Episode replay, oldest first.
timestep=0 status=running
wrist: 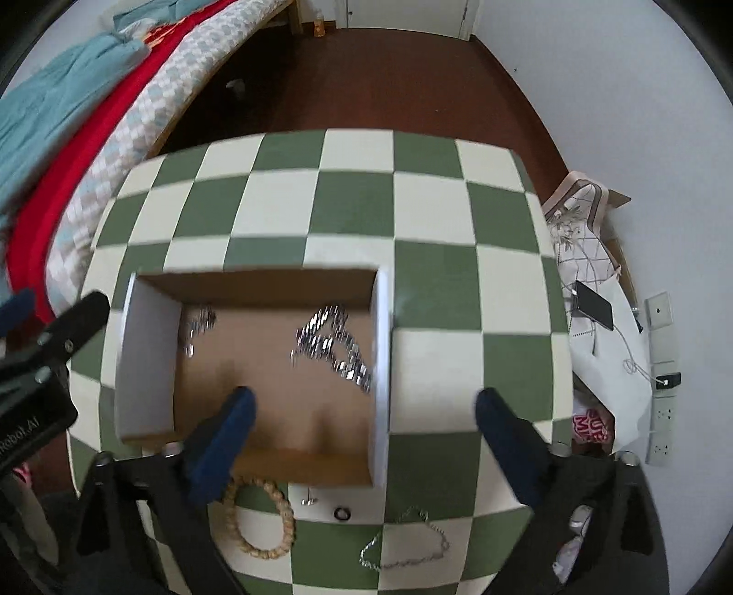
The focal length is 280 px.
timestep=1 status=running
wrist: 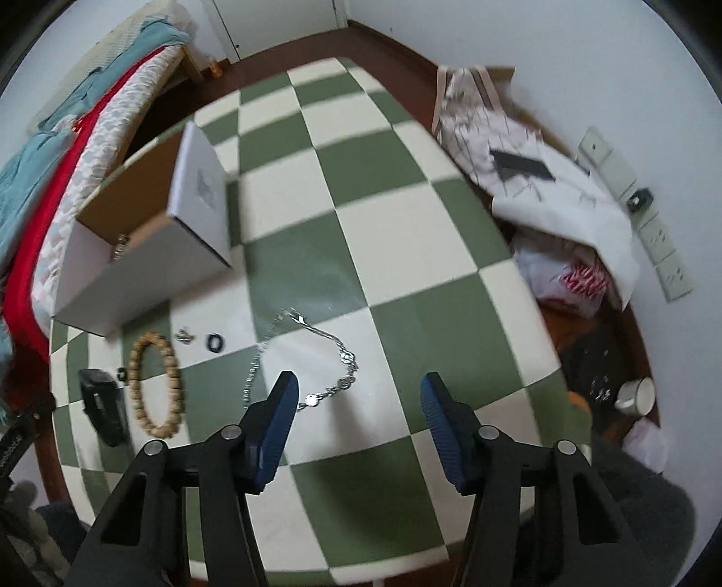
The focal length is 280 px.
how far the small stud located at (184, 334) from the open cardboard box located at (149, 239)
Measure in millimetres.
78mm
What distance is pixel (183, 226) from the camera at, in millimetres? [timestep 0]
237mm
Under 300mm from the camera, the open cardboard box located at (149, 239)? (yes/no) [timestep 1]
yes
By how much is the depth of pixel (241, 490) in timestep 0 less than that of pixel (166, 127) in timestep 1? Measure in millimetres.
920mm
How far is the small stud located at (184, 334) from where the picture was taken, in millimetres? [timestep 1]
176mm
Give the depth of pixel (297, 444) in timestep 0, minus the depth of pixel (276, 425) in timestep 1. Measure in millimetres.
103mm
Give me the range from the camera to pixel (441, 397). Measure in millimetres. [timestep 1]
97mm
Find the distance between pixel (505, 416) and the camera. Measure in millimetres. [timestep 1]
138mm
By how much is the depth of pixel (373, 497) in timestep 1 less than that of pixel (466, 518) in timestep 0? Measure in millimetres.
42mm
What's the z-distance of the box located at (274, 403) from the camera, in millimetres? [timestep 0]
197mm
